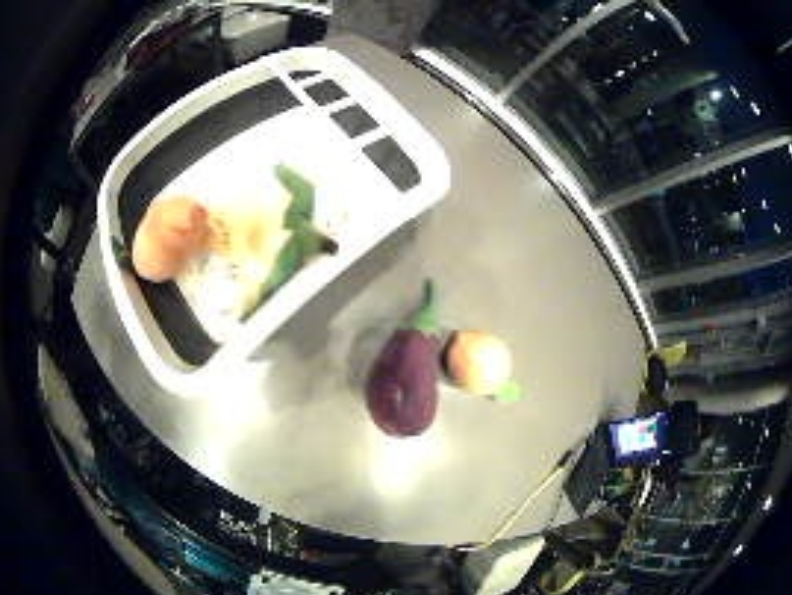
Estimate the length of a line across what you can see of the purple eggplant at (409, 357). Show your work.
Actual span ≈ 6.6 cm
Edges: (380, 356), (435, 359)
Apparent span = √((435 - 380)² + (359 - 356)²) = 55 px
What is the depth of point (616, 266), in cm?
168.0
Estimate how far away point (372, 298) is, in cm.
30.8
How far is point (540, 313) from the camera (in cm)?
46.5
